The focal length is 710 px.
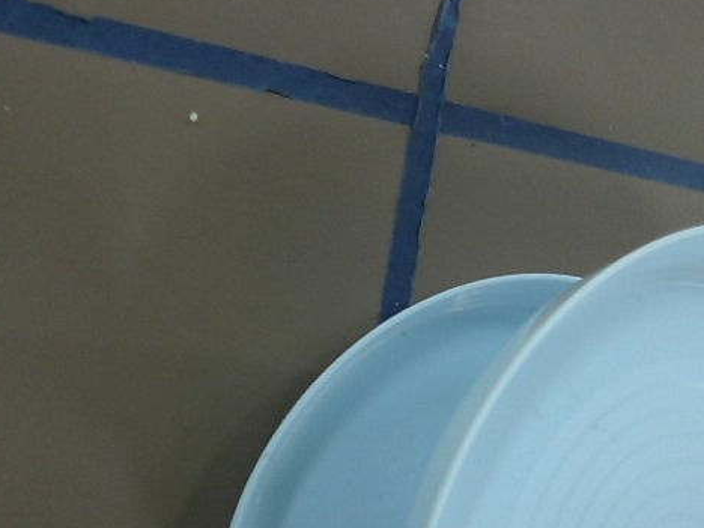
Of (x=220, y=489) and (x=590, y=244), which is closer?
(x=220, y=489)

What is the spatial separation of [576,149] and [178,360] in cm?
14.5

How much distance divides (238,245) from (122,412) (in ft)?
0.182

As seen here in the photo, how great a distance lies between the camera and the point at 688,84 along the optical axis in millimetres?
251

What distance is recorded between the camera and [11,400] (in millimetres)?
180

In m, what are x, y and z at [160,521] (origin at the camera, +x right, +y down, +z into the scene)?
(-0.053, 0.072, 0.194)

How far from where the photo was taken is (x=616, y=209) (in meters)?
0.243

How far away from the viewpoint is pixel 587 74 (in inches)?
9.32

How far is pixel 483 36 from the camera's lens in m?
0.223

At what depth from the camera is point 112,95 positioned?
18.6 centimetres

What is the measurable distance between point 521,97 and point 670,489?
4.89 inches

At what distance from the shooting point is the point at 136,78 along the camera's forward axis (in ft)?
0.618

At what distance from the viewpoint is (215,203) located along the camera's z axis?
196 millimetres

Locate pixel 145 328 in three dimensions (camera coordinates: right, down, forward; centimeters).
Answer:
(-5.6, 1.8, 19.1)

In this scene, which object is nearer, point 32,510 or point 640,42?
point 32,510

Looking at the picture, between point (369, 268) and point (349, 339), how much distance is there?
2.2 cm

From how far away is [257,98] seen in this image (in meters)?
0.200

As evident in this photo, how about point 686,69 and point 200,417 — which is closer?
point 200,417

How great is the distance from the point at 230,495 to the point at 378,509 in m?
0.044

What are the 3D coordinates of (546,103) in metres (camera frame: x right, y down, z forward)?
(0.063, -0.052, 0.232)

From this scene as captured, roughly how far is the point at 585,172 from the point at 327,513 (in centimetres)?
13.8
